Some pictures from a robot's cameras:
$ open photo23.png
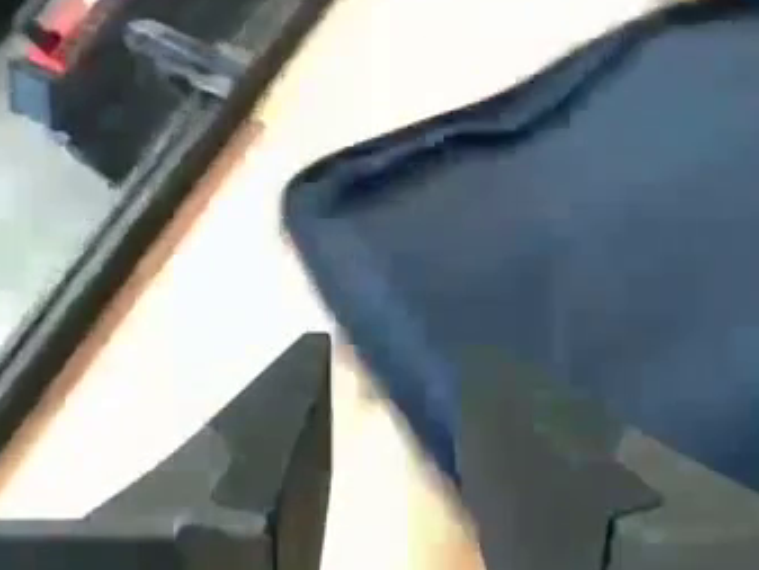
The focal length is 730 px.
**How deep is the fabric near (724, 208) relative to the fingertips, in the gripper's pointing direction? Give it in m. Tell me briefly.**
0.136 m more.

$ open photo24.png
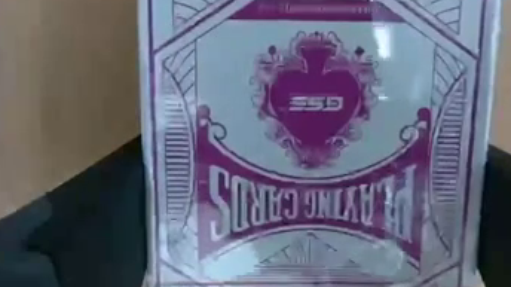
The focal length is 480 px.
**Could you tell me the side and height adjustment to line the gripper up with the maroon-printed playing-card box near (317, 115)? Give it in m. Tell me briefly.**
0.004 m left and 0.020 m up, roughly.

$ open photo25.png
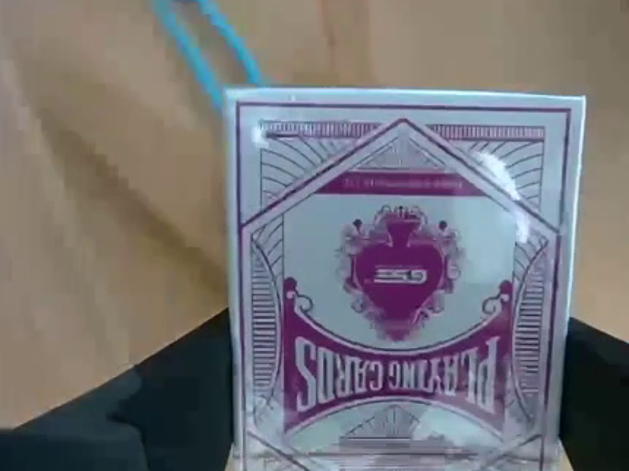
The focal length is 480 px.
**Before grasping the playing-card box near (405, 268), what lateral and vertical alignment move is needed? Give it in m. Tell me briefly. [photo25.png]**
0.003 m left and 0.023 m up in the gripper's frame.

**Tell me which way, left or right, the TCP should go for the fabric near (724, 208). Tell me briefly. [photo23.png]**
Right, judging by the image.

